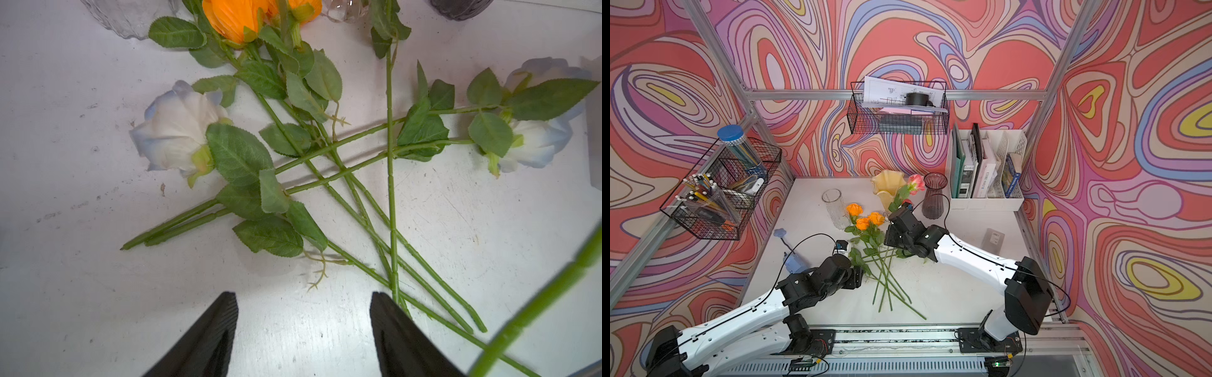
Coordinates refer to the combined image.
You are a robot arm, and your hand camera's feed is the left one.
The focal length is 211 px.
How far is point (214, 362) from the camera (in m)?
0.078
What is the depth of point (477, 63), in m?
0.297
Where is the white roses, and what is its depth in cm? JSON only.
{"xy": [178, 128], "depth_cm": 14.2}
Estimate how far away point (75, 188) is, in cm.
16.9
